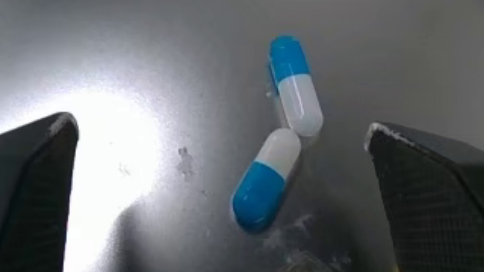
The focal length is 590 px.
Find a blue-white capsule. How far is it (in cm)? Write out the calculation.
Pixel: (257, 198)
Endpoints: (244, 229), (286, 128)
Apparent size = √((286 − 244)² + (229 − 128)²) = 109 px
Actual size ≈ 2.3 cm
Depth = focal length × actual size ÷ apparent size = 590 × 2.3 ÷ 109 = 12.4 cm
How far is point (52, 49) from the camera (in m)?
0.145
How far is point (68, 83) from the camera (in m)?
0.139
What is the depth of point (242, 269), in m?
0.116
